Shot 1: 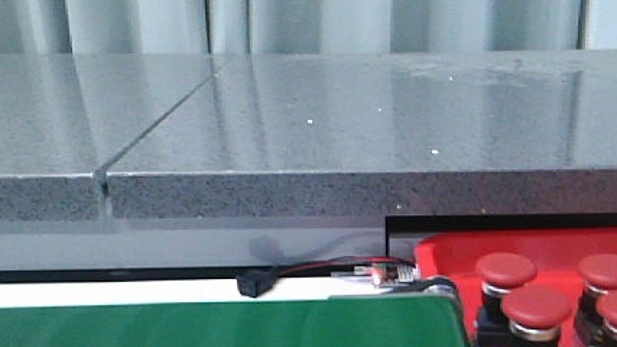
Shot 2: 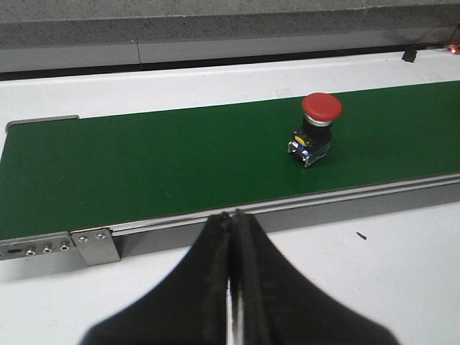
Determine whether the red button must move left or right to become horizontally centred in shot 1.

left

